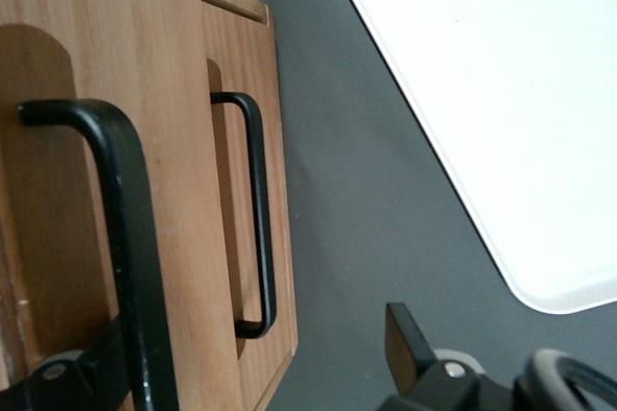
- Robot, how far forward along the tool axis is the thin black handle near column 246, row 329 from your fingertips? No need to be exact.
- 0.12 meters.
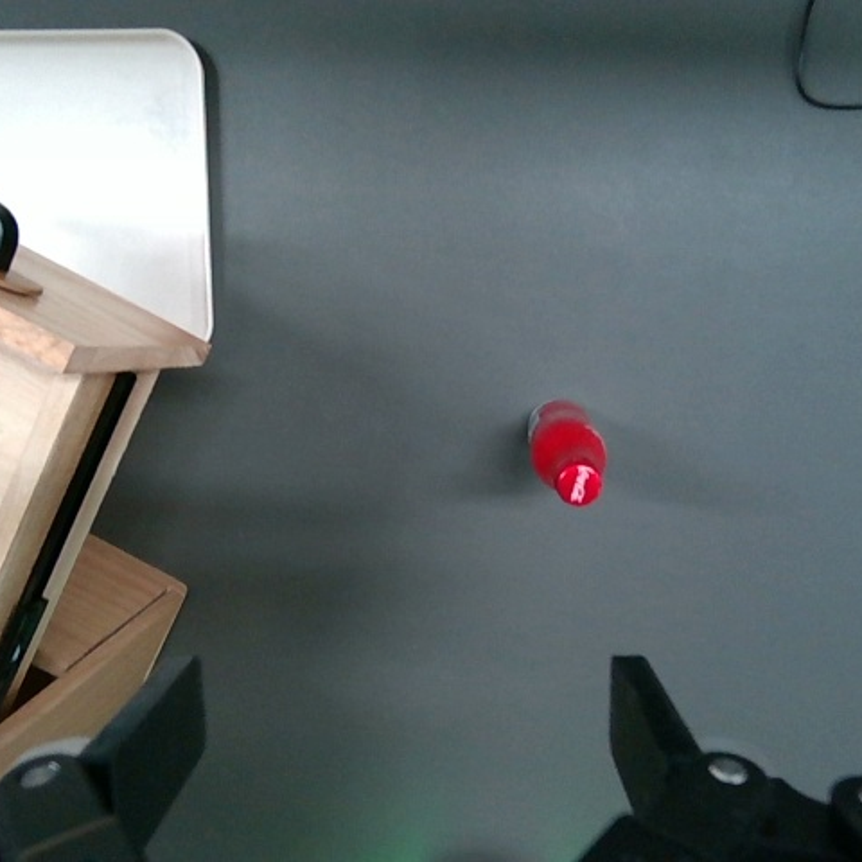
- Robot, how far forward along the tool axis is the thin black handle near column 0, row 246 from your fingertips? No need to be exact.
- 0.20 meters.
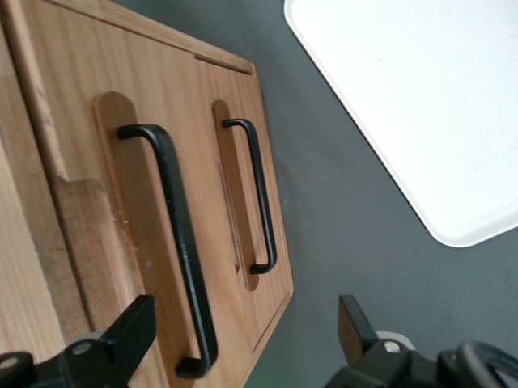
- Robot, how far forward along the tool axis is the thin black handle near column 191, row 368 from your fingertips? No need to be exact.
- 0.05 meters.
